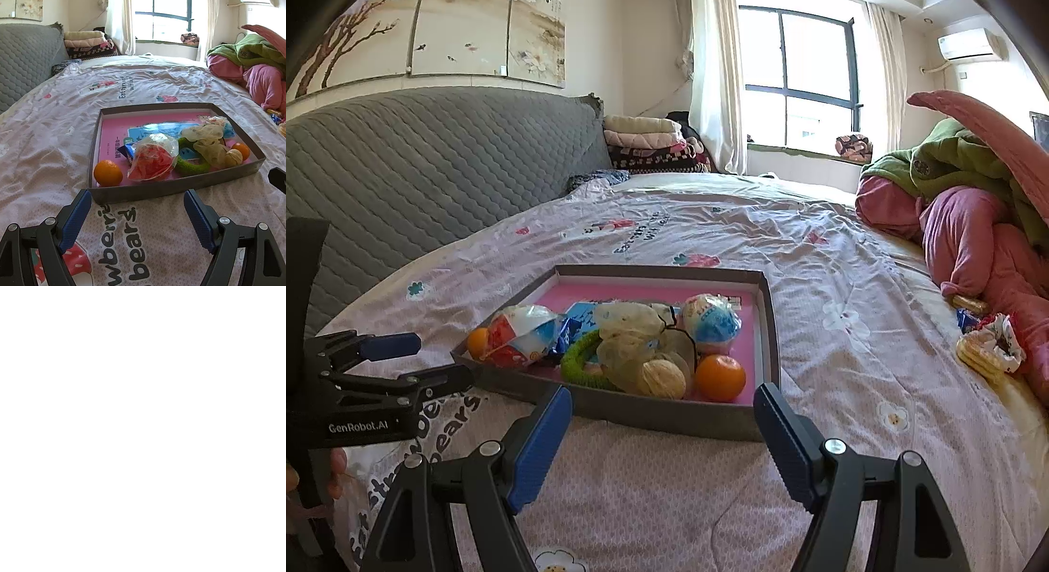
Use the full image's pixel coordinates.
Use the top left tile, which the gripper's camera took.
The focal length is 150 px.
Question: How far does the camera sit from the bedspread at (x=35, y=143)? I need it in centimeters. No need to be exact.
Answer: 26 cm

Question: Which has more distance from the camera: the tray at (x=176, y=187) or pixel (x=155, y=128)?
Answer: Pixel (x=155, y=128)

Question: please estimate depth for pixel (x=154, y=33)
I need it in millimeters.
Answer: 2659 mm

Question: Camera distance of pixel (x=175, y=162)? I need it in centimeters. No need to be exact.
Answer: 17 cm

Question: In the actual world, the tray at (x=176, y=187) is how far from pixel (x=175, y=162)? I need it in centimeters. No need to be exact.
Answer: 4 cm

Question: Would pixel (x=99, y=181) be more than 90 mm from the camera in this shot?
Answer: Yes

